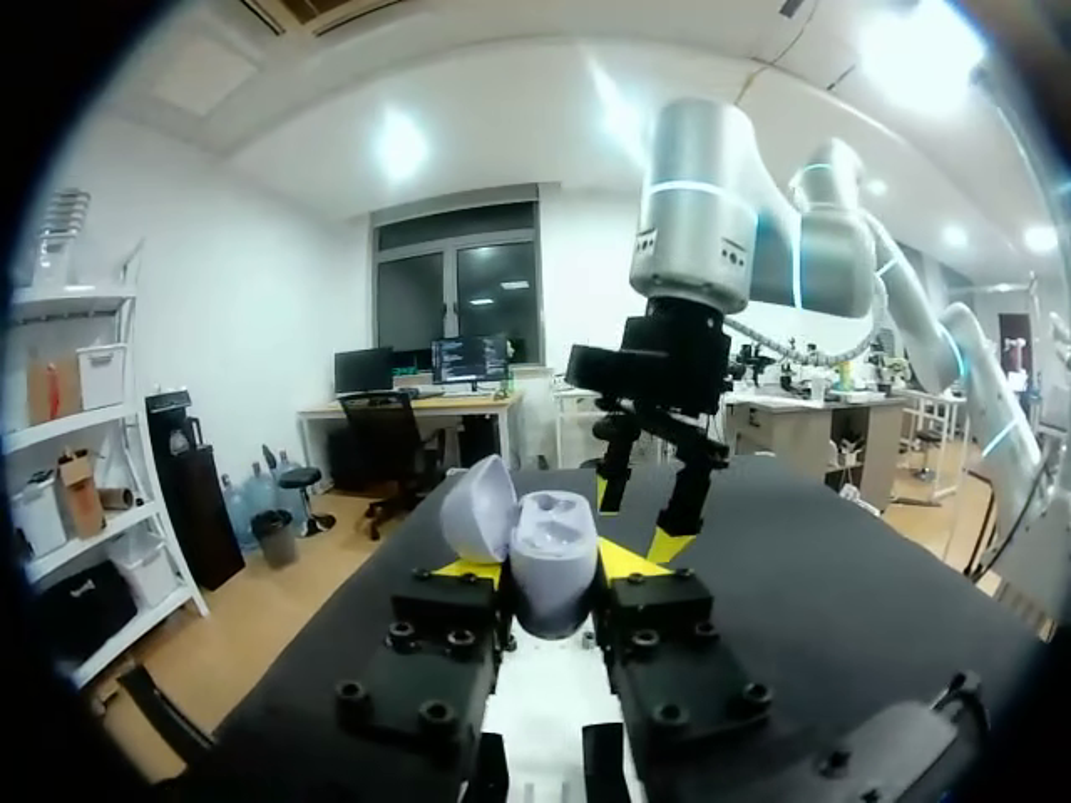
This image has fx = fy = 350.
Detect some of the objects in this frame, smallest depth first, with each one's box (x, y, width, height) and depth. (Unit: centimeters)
- trash bin: [251, 510, 47, 59]; 134.2 cm
- plastic water bottle: [243, 462, 35, 55]; 155.7 cm
- plastic water bottle: [274, 450, 32, 82]; 175.1 cm
- black office chair: [340, 391, 105, 149]; 175.2 cm
- black stool: [278, 467, 58, 70]; 175.7 cm
- wooden desk: [298, 390, 224, 88]; 231.2 cm
- computer monitor: [432, 335, 77, 55]; 241.3 cm
- computer monitor: [335, 348, 58, 48]; 252.0 cm

